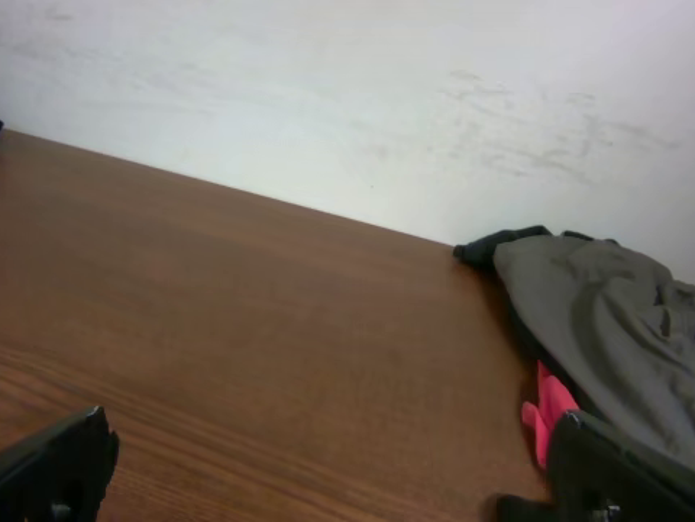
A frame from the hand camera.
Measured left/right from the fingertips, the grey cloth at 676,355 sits 286 millimetres to the right.
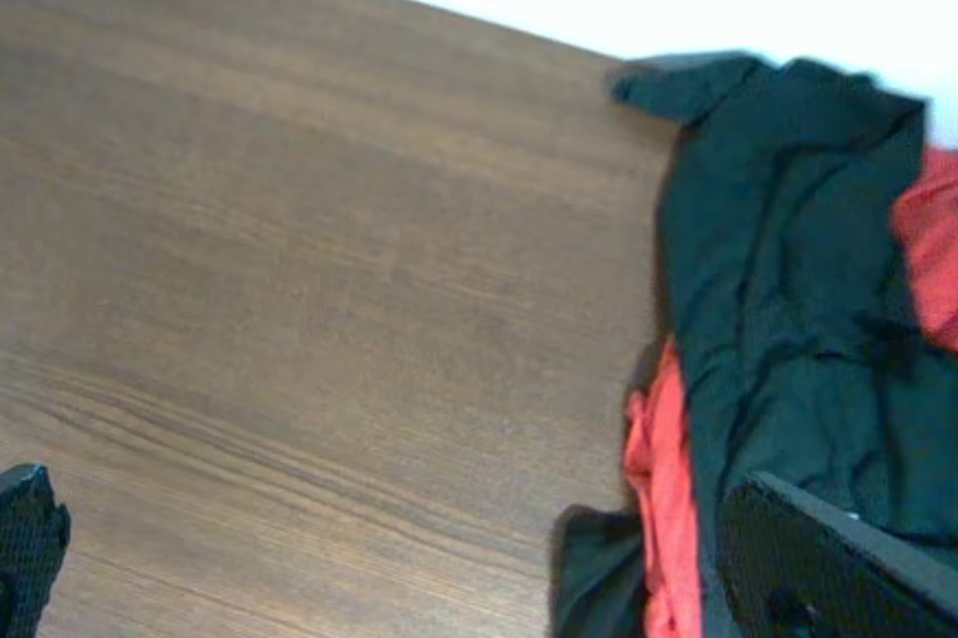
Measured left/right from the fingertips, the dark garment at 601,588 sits 134 millimetres to the right.
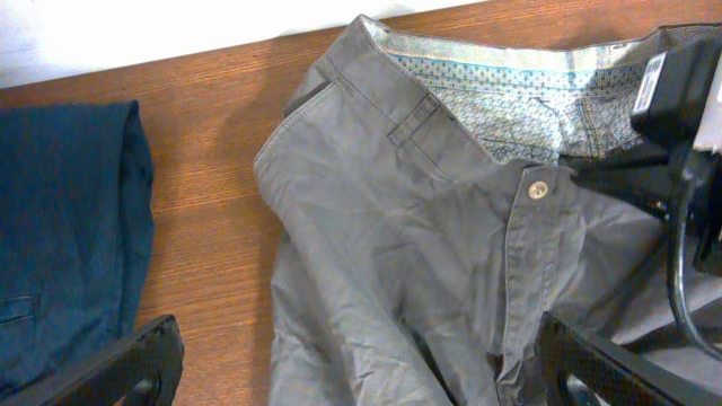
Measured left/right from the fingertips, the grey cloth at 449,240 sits 72 millimetres to the right.
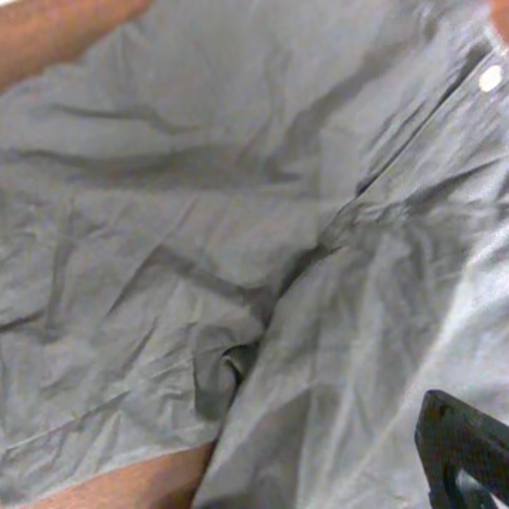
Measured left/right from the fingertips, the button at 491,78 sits 245 millimetres to the right.
